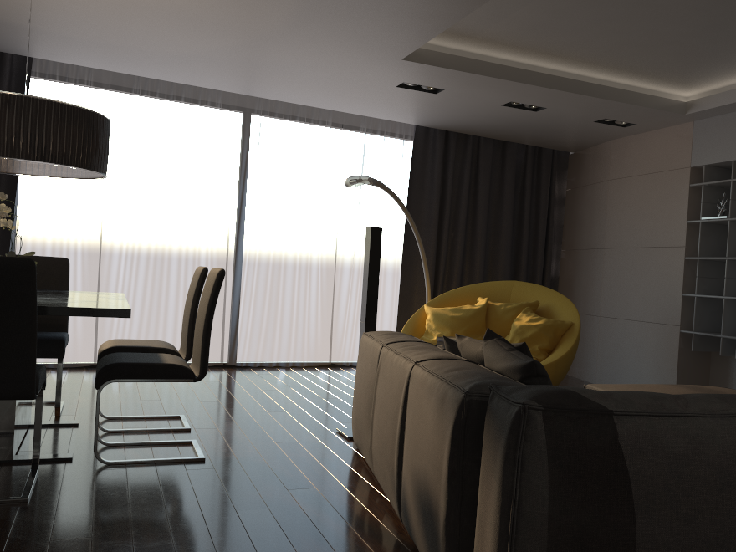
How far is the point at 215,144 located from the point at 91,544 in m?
4.98

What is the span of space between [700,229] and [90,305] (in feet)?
15.9

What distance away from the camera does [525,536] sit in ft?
6.01

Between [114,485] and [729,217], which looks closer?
[114,485]

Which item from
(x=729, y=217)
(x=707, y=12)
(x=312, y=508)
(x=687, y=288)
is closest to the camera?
(x=312, y=508)

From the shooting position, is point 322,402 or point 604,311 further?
point 604,311

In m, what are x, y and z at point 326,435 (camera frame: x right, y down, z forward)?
(-0.25, 0.96, 4.46)

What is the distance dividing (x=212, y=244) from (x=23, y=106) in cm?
353

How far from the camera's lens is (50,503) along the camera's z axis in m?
3.03

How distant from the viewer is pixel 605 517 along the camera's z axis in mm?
1831

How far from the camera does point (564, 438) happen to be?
6.06 ft

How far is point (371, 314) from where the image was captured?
4474 millimetres

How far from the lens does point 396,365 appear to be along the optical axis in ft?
10.2

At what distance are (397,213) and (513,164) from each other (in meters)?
1.41

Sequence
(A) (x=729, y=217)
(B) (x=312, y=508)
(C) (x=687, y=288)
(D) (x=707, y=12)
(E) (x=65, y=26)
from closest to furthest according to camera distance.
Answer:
(B) (x=312, y=508)
(D) (x=707, y=12)
(E) (x=65, y=26)
(A) (x=729, y=217)
(C) (x=687, y=288)

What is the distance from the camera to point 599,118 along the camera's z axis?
6.41 meters

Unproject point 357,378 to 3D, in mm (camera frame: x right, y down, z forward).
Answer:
(-54, 552, 3978)

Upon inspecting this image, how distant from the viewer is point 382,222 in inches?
307

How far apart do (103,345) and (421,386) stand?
2.61 metres

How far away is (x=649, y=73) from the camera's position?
557 centimetres

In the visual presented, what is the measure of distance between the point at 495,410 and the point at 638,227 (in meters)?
5.39

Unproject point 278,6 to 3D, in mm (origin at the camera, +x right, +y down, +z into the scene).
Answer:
(-508, -1563, 4356)

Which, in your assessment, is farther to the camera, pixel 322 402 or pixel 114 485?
pixel 322 402
